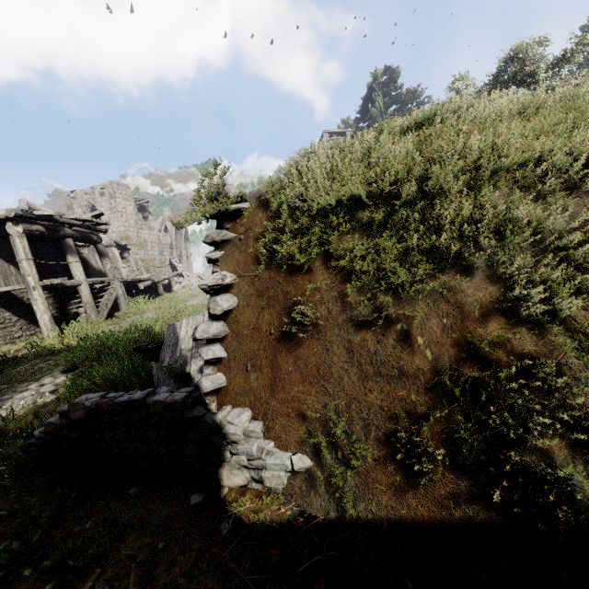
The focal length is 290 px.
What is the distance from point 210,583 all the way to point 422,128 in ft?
14.7

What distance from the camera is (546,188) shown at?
2289 millimetres

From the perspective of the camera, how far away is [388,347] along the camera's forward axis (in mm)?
2445

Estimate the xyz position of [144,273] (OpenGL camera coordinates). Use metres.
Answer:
(-9.32, 1.29, -18.36)

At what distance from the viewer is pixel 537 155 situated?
2.32 metres

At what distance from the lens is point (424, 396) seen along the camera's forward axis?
7.40 feet

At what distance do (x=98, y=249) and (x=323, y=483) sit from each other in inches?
642

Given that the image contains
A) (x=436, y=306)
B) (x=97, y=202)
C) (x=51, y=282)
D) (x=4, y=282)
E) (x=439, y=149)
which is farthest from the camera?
(x=97, y=202)

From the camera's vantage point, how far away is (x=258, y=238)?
3211 mm

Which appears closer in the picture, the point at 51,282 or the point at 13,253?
the point at 51,282

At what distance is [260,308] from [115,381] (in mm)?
3414

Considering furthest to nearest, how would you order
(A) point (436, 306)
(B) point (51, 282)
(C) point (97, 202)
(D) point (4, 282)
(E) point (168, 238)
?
(E) point (168, 238) > (C) point (97, 202) > (D) point (4, 282) > (B) point (51, 282) > (A) point (436, 306)

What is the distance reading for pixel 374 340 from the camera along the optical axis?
2.51 meters

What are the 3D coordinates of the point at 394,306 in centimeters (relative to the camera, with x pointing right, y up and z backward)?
(84, -11, -249)

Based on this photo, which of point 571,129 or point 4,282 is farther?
point 4,282

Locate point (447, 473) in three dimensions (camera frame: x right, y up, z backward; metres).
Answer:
(1.04, -1.22, -2.01)

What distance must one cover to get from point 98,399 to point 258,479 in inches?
80.9

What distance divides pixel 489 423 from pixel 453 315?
30.4 inches

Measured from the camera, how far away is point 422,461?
6.97 ft

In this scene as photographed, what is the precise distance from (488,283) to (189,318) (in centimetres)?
610

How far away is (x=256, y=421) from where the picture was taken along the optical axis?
9.45 ft

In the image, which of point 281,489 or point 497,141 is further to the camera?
point 281,489

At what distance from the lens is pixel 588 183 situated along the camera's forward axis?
7.27ft
